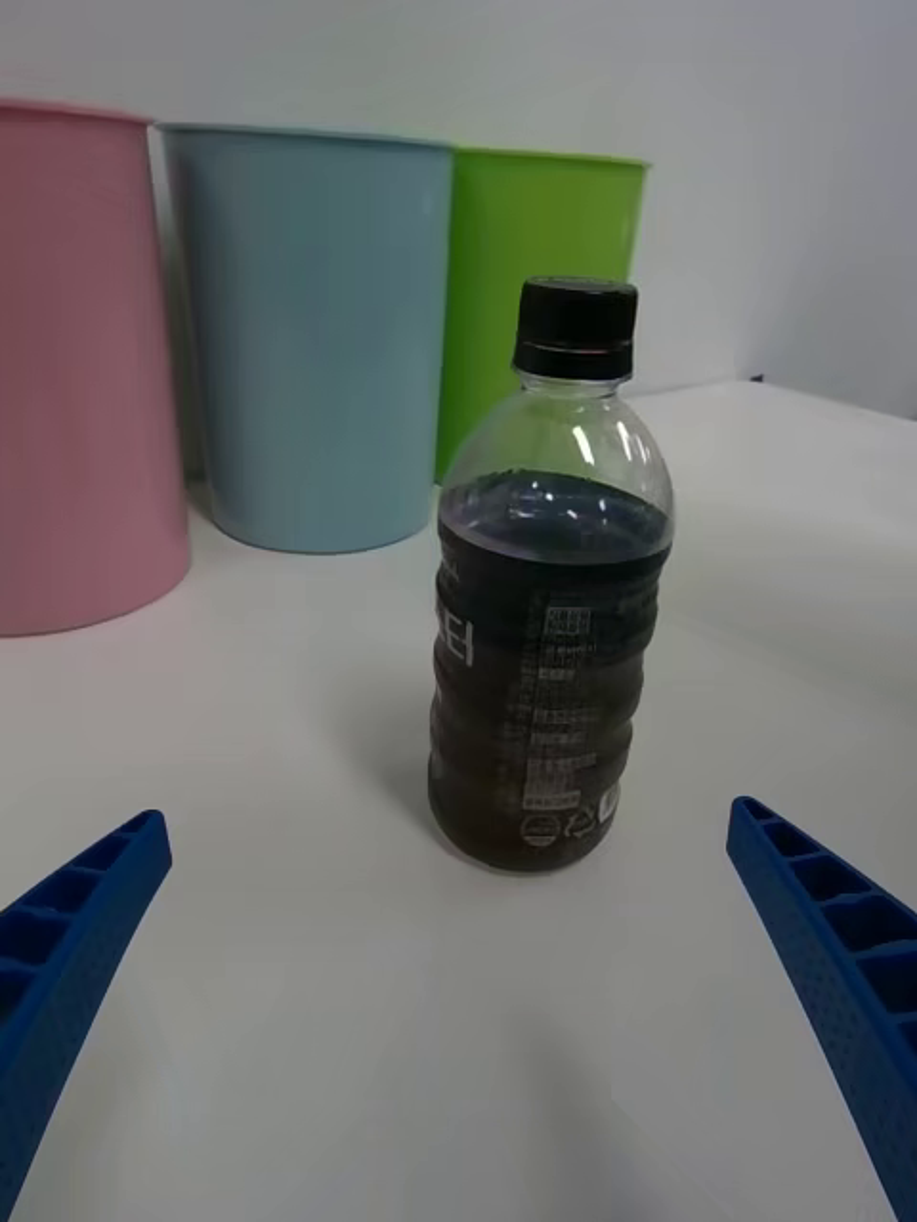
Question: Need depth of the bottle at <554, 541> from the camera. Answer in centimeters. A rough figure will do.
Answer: 20cm.

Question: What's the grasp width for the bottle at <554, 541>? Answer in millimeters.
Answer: 63mm.

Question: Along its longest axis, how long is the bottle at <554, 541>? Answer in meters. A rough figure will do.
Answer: 0.18m.

